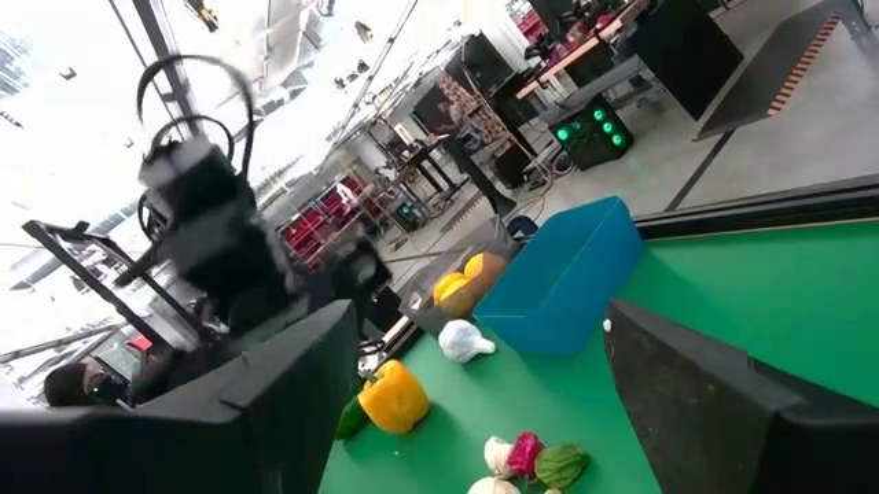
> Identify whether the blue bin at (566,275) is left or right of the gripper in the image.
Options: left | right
right
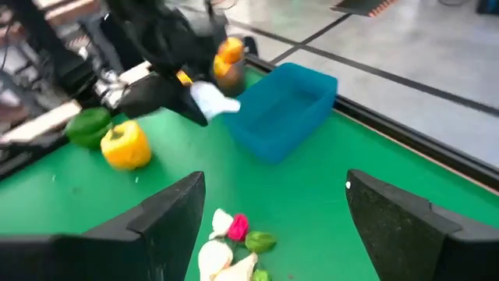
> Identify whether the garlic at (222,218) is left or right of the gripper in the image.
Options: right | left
left
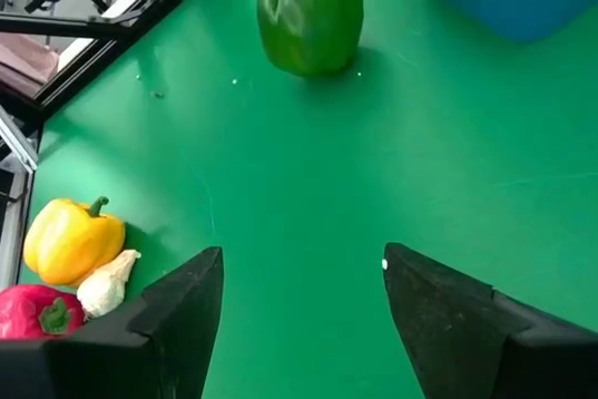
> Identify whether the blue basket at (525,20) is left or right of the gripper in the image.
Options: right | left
right
